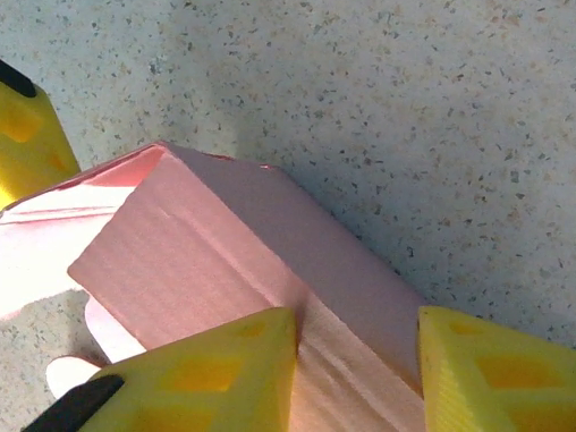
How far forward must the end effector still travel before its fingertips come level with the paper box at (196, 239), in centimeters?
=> 1.2 cm
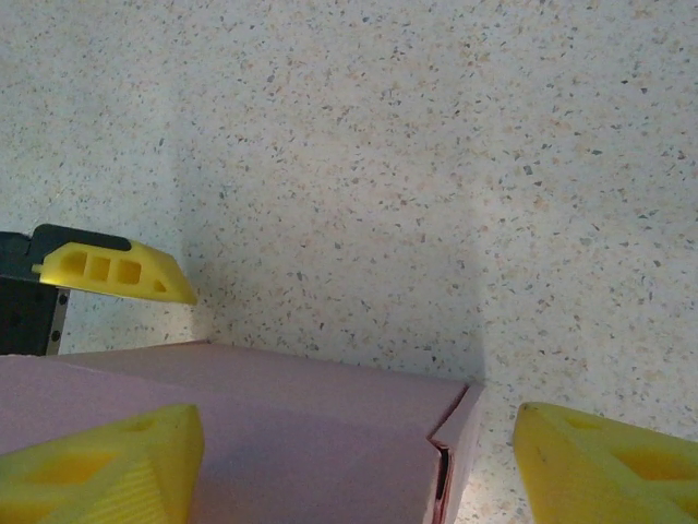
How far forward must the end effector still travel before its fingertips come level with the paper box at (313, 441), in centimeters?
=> 0.8 cm
